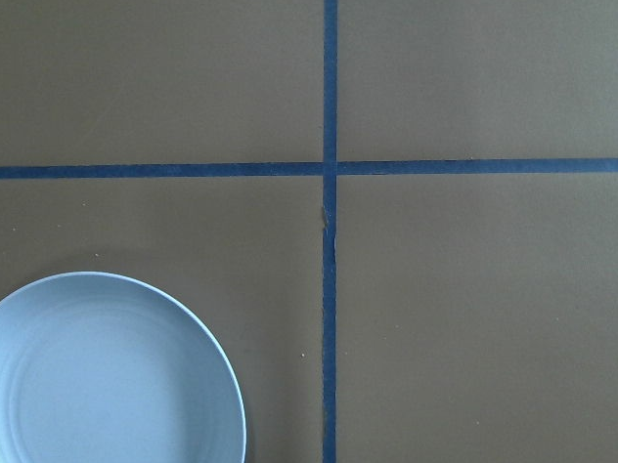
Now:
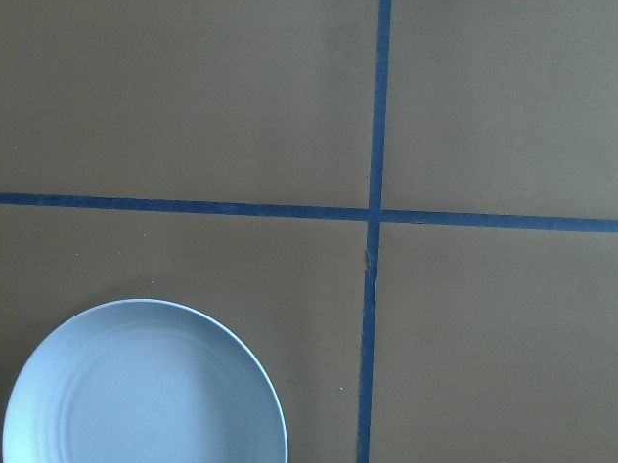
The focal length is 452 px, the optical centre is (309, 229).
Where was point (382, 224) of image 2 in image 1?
[339, 177]
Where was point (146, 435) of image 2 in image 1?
[100, 415]
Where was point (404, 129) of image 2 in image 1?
[357, 72]
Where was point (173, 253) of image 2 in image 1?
[116, 222]
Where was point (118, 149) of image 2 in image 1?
[49, 113]
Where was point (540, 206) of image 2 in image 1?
[508, 148]
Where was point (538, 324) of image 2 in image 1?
[509, 276]
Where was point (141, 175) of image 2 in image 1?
[76, 139]
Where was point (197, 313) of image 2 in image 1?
[140, 283]
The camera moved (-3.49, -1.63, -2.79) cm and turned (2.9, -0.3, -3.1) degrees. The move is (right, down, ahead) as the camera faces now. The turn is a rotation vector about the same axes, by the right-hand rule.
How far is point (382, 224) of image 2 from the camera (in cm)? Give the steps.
Same point in image 1: (339, 177)
Lens distortion: small
Without the rotation = (339, 177) rotated by (-2.9, 0.3, 3.1) degrees = (343, 202)
Shift in x = 343 - 382 = -39 px
Pixels from centre = 343 - 309 = 34 px
Depth = (focal length * move right - pixels from centre * move ahead) / shift = (452 * (-3.49) - 34 * (-2.79)) / (-39) = (-1577.48 - (-94.86)) / (-39) = -1482.62 / (-39) = 38.0 cm
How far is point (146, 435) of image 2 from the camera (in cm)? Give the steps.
Same point in image 1: (100, 415)
Lens distortion: small
Without the rotation = (100, 415) rotated by (-2.9, 0.3, 3.1) degrees = (88, 430)
Shift in x = 88 - 146 = -58 px
Pixels from centre = 88 - 309 = -221 px
Depth = (focal length * move right - pixels from centre * move ahead) / shift = (452 * (-3.49) - (-221) * (-2.79)) / (-58) = (-1577.48 - 616.59) / (-58) = -2194.07 / (-58) = 37.8 cm
